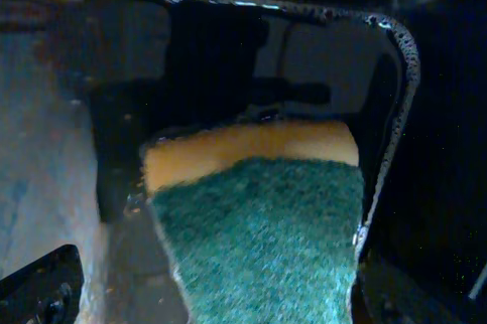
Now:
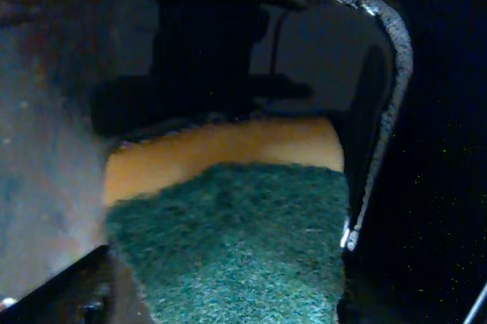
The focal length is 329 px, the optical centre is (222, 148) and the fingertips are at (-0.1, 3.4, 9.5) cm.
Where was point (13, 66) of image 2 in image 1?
[24, 70]
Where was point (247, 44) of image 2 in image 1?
[253, 51]
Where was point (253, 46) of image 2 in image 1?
[258, 53]
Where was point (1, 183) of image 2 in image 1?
[9, 184]
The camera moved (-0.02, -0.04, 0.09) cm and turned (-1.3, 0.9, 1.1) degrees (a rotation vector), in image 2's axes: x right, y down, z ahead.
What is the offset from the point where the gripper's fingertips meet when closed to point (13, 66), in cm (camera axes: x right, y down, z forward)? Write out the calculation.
In image 1: (24, 70)
Lens distortion: small
Corrected for the turn = (24, 70) rotated by (1.3, -0.9, -1.1) degrees = (14, 65)
Disparity in x = 14 − 13 = 1 px, too small to triangulate
Depth by eye ≈ 7.9 cm
Right of the camera = (x − centre x) × depth ÷ focal length = (13 − 222) × 7.9 ÷ 329 = -5.0 cm
Down from the camera = (y − centre y) × depth ÷ focal length = (66 − 148) × 7.9 ÷ 329 = -2.0 cm
Offset = (right, down, depth) − fingertips = (-5.0, -2.0, 7.9) − (-0.1, 3.4, 9.5) = (-4.9, -5.4, -1.6) cm
Between the fingers? no
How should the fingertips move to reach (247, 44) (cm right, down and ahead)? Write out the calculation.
In image 1: (253, 51)
Lens distortion: small
Corrected for the turn = (253, 51) rotated by (1.3, -0.9, -1.1) degrees = (246, 42)
Disparity in y = 42 − 44 = -2 px, too small to triangulate
Depth by eye ≈ 7.8 cm
Right of the camera = (x − centre x) × depth ÷ focal length = (247 − 222) × 7.8 ÷ 329 = 0.6 cm
Down from the camera = (y − centre y) × depth ÷ focal length = (44 − 148) × 7.8 ÷ 329 = -2.5 cm
Offset = (right, down, depth) − fingertips = (0.6, -2.5, 7.8) − (-0.1, 3.4, 9.5) = (0.7, -5.9, -1.7) cm
Between the fingers? no
